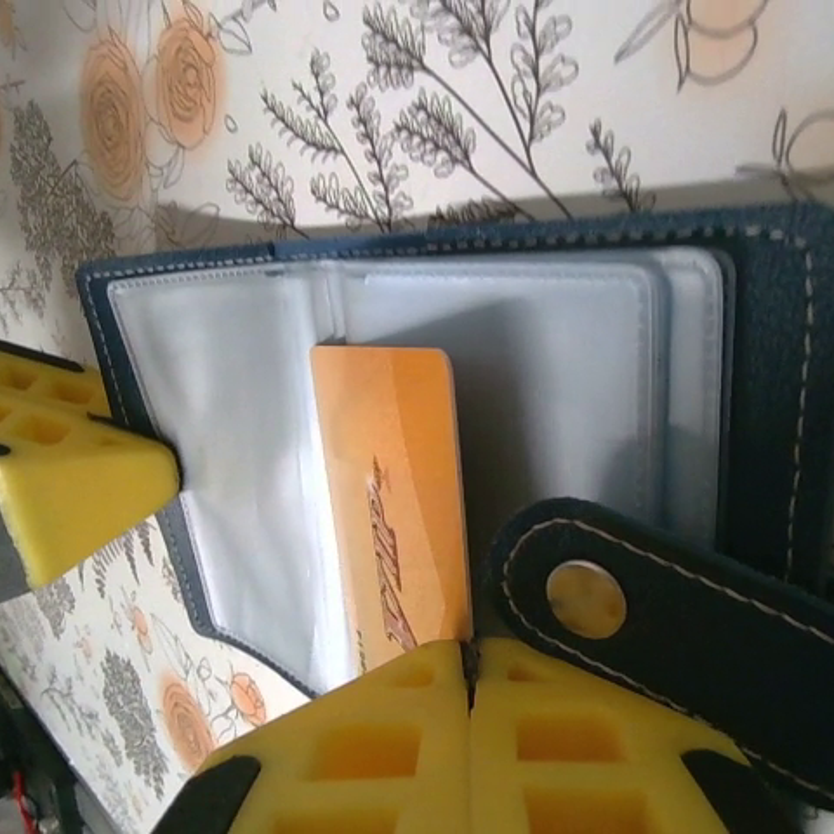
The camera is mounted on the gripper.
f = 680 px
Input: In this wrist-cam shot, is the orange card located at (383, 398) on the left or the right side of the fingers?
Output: left
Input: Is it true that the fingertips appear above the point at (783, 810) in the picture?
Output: yes
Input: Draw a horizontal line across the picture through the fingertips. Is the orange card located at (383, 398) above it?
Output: yes
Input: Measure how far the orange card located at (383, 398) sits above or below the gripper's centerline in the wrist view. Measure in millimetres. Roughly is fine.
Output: 30 mm up
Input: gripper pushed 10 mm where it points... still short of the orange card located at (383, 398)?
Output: yes
